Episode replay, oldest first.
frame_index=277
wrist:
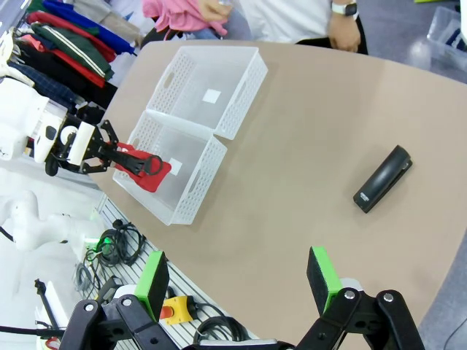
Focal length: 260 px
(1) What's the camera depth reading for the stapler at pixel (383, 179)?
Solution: Approximately 357 millimeters.
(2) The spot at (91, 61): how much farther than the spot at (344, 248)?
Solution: Just about 1063 millimeters.
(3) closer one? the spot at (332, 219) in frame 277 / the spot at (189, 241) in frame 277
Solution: That would be the spot at (332, 219) in frame 277.
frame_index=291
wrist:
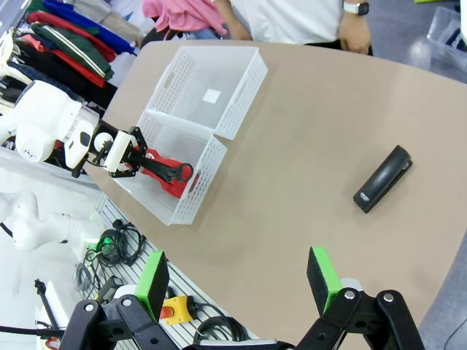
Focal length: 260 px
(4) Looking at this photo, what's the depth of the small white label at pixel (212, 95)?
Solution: Maybe 664 millimeters.
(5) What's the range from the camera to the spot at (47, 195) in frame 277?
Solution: Its depth is about 1671 millimeters.
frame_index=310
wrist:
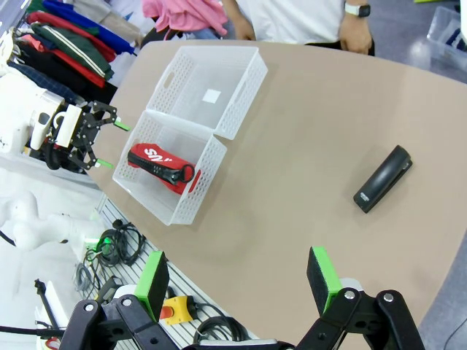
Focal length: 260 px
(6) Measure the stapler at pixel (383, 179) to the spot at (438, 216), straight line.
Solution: The distance is about 119 millimeters.
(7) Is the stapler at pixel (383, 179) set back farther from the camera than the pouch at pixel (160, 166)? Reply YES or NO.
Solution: NO
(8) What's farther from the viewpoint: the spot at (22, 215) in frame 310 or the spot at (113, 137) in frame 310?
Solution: The spot at (113, 137) in frame 310 is more distant.
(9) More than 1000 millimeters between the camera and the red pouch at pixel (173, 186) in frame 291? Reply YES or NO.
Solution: NO
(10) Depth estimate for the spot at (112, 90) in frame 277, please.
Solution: About 1869 millimeters.
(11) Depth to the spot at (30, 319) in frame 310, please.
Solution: Depth: 1369 millimeters.
